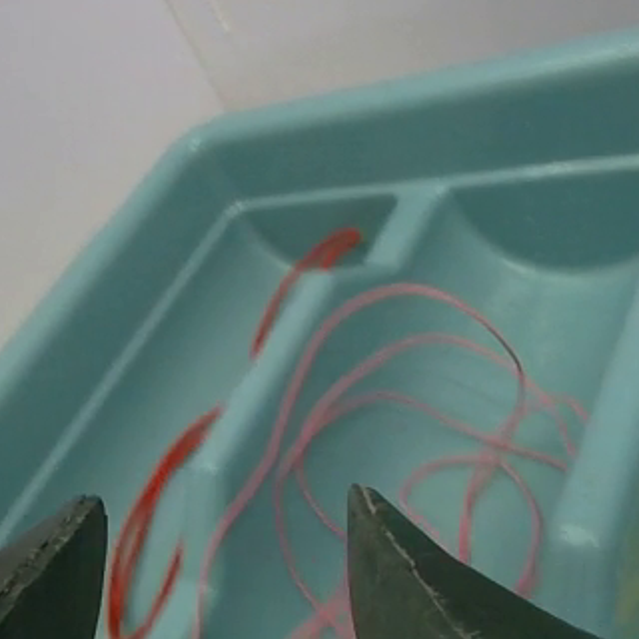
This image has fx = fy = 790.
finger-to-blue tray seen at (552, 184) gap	224 millimetres.
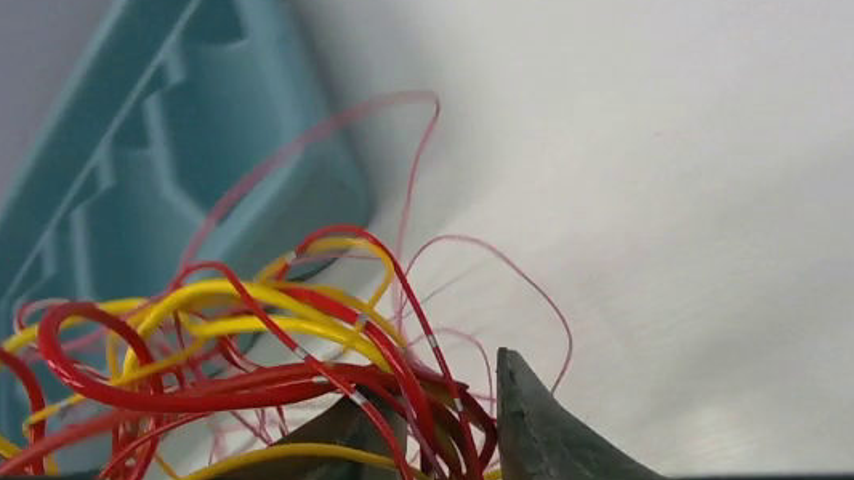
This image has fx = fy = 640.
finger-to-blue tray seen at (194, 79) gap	419 millimetres.
